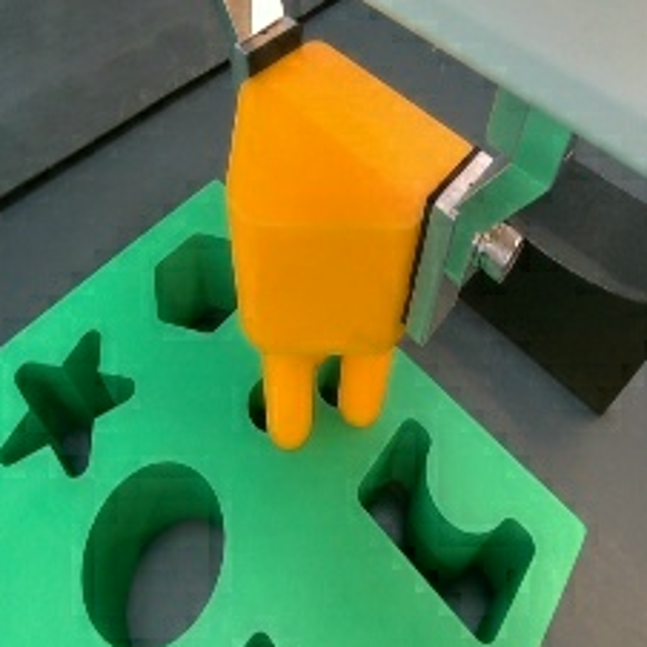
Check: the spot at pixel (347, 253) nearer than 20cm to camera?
yes

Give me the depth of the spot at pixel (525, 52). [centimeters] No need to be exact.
7cm

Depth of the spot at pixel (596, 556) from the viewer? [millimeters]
218mm

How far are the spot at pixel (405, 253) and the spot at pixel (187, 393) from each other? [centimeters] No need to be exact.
12cm

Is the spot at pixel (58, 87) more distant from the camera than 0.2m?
yes

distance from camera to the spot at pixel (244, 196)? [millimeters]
114mm

